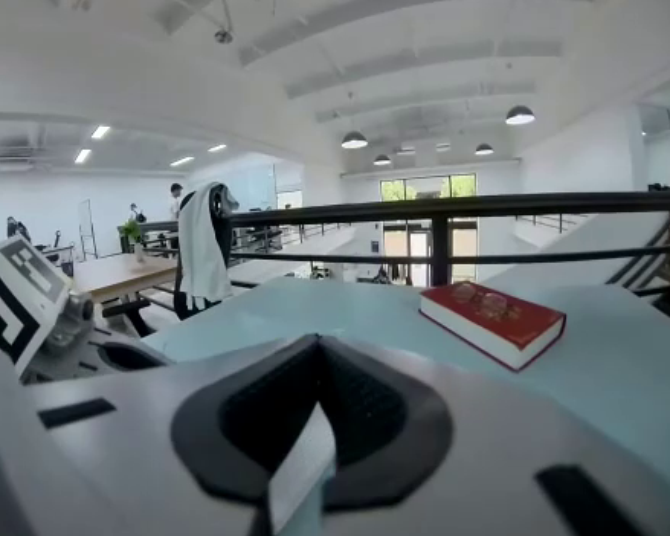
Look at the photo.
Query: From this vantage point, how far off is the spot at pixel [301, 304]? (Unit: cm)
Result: 67.9 centimetres
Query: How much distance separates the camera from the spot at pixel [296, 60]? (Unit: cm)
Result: 297.5 centimetres
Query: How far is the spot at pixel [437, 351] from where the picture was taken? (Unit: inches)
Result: 16.1 inches
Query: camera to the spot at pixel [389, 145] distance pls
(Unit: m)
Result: 5.625 metres
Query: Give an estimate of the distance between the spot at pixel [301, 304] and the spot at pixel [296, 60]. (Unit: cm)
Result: 435.9 centimetres
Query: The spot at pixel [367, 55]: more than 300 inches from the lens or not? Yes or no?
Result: No
